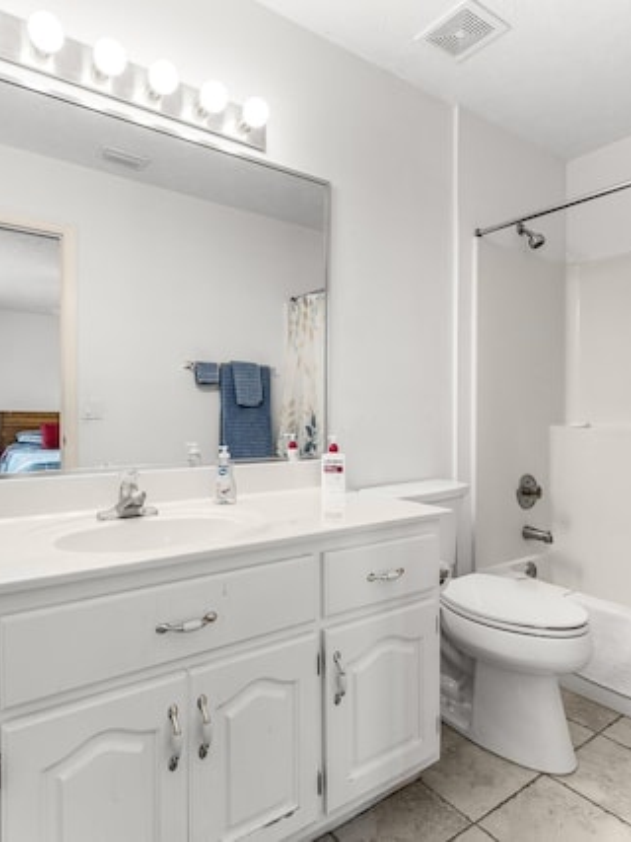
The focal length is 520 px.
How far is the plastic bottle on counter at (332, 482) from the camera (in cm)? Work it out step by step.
Endpoints: (333, 439), (332, 516)
Actual span ≈ 20.3 cm
Span in pixels = sqrt((333 - 332)^2 + (516 - 439)^2) = 77 px
Distance from the camera = focal length * actual span / span in pixels = 520 * 20.3 / 77 = 137.1 cm
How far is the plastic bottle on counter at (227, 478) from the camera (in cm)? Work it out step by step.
Endpoints: (226, 445), (225, 505)
Actual span ≈ 17.4 cm
Span in pixels = sqrt((226 - 225)^2 + (505 - 445)^2) = 60 px
Distance from the camera = focal length * actual span / span in pixels = 520 * 17.4 / 60 = 150.8 cm
